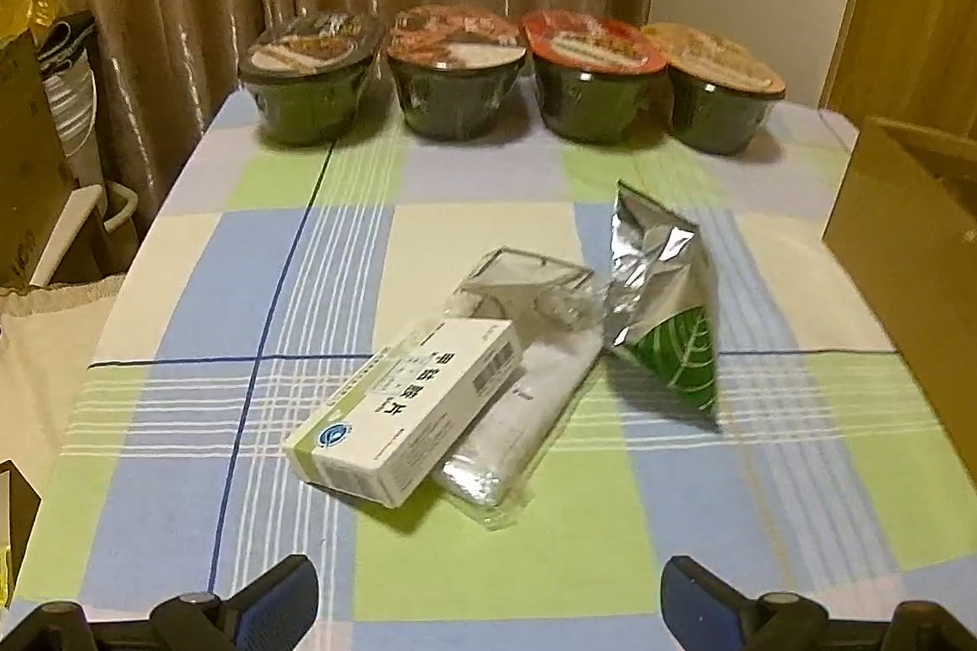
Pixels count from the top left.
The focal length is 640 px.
The maximum extent of the green-and-white box at 372,442 is roughly 12.7 centimetres.
Relative to the camera, the cardboard box at 962,249 sits at a depth of 32.6 centimetres.
The green-and-white box at 372,442 and the cardboard box at 962,249 are 38.6 centimetres apart.
